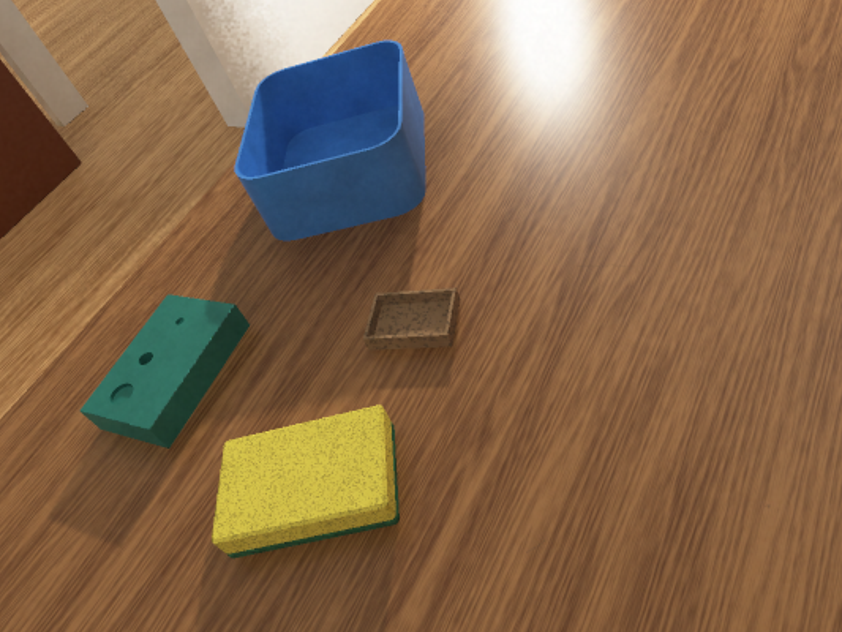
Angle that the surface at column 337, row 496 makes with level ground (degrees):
0
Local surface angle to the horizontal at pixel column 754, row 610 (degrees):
0
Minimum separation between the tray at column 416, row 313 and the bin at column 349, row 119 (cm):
10.3
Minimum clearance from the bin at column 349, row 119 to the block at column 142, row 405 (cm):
9.6
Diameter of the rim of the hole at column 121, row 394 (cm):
1.9
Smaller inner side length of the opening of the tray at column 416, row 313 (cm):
4.0
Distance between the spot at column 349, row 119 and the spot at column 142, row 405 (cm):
37.5
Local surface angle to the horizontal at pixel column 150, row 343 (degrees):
0
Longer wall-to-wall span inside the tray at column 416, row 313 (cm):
6.0
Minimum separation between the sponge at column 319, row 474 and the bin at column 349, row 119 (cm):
21.6
